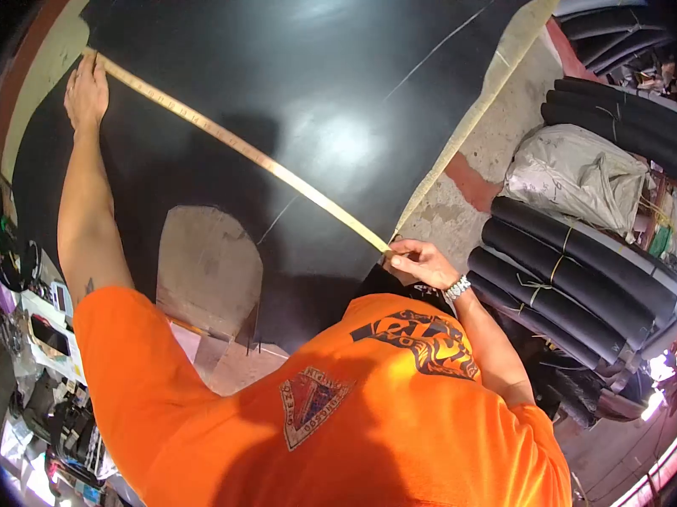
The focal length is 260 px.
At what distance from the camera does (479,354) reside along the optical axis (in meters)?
0.367

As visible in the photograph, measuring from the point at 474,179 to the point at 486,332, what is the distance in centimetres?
134.6

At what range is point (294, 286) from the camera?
1.504 ft

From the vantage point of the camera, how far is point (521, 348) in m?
1.937

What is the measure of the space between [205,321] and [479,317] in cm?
50.5

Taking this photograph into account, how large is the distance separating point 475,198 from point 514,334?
1.271 metres

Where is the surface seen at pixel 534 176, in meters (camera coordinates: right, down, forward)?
(1.121, -0.458, 1.131)

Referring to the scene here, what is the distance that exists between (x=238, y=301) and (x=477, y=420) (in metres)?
0.420

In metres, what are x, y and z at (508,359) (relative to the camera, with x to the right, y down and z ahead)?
(0.275, 0.170, 0.329)

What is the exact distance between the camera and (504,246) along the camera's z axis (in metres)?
1.478

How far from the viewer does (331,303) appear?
49.1 cm

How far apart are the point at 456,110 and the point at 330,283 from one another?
0.403 m

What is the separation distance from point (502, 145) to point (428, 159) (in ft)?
4.574

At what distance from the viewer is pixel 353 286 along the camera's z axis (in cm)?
48.9

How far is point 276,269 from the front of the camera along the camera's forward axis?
0.443 m

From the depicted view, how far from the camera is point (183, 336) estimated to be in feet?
1.555

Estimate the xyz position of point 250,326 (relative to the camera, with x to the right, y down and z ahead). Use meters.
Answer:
(-0.173, 0.141, 0.475)

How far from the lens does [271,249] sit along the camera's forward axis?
0.429m
